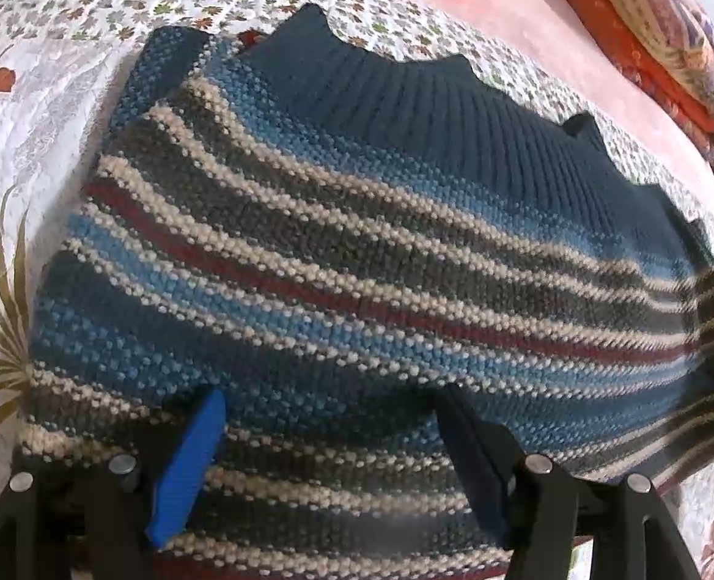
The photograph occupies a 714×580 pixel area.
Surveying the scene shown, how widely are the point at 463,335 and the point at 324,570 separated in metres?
0.097

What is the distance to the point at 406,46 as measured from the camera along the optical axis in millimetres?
225

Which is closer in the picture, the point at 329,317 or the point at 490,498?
the point at 490,498

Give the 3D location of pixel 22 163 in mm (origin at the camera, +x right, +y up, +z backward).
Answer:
(-160, 63, -120)

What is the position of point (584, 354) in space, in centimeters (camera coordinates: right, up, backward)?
(10.7, -2.9, -15.1)

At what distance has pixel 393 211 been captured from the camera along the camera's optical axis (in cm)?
14.5

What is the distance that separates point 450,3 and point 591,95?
0.665 feet

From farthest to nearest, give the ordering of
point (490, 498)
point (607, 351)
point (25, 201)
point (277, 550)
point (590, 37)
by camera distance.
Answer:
point (590, 37) → point (607, 351) → point (25, 201) → point (277, 550) → point (490, 498)

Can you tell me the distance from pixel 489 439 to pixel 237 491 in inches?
2.98

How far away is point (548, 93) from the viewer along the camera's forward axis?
28.6cm

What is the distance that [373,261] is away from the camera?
0.137 metres

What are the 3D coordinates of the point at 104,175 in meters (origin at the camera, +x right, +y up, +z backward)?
(-0.080, 0.038, -0.097)

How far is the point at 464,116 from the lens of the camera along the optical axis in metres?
0.179

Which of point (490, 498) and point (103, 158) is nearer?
point (490, 498)

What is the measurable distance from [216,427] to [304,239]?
0.071m

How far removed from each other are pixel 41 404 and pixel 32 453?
0.052 ft

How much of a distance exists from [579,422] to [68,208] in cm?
24.9

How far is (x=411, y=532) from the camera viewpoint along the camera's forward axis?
0.112m

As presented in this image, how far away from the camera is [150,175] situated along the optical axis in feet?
0.356

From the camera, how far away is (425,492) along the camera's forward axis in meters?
0.119

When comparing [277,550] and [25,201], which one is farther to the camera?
[25,201]

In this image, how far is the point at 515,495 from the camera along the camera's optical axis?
0.231 feet

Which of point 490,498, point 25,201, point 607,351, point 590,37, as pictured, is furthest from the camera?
point 590,37
